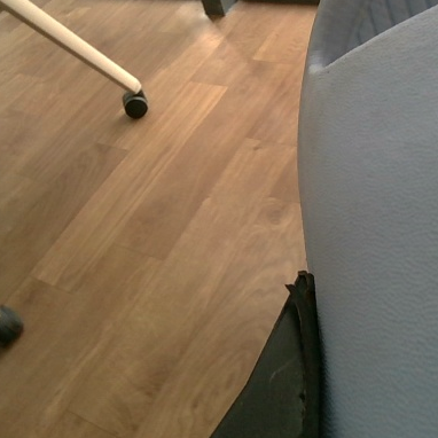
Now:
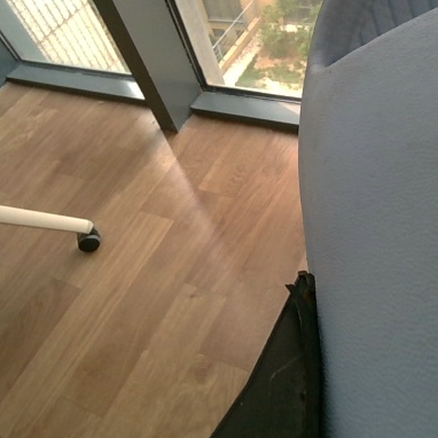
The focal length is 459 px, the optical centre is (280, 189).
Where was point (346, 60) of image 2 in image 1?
on the gripper
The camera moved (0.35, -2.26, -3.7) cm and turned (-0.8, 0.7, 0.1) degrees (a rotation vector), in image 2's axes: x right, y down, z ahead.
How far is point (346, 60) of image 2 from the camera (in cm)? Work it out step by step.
Same point in image 1: it moves with the camera, so can't triangulate
Depth by eye ≈ 9.1 cm
